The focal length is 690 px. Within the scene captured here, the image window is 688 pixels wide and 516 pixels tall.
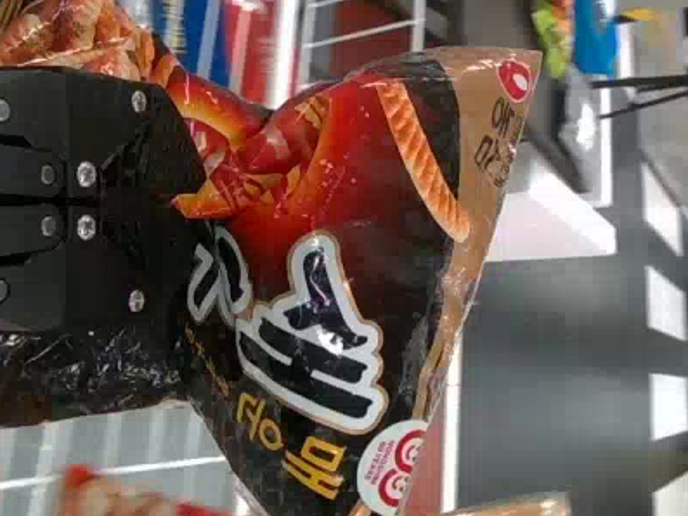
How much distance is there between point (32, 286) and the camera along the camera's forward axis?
0.13 meters

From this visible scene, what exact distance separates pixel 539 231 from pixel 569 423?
2085 mm

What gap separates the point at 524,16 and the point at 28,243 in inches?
51.00

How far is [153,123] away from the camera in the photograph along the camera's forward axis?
0.512 feet

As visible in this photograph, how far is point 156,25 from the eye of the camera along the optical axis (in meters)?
0.40

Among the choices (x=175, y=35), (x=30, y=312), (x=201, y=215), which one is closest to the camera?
(x=30, y=312)

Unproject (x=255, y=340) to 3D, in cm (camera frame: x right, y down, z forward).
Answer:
(-1.9, 1.8, 15.8)

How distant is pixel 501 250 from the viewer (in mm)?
2377

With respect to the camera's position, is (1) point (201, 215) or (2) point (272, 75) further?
(2) point (272, 75)

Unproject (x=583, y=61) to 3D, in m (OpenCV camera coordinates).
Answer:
(0.553, -0.457, 1.501)

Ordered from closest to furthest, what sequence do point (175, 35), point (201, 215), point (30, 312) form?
point (30, 312) → point (201, 215) → point (175, 35)

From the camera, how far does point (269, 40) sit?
429mm

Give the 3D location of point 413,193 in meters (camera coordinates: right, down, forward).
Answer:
(0.015, -0.014, 0.143)

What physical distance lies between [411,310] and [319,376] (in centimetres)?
2.4

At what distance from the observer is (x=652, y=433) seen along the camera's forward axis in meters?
4.97

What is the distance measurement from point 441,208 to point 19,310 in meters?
0.08

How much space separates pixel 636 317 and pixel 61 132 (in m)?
5.16

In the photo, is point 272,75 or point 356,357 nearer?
point 356,357

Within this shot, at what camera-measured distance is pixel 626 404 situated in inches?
178.32

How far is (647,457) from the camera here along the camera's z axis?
4823mm

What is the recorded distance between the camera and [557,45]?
1326mm

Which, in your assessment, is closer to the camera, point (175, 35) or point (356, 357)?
point (356, 357)
